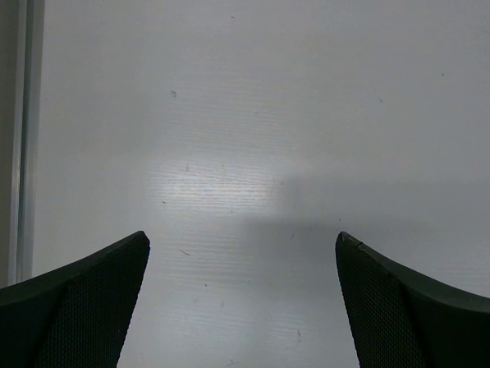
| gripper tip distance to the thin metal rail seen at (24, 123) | 35.5 cm. |
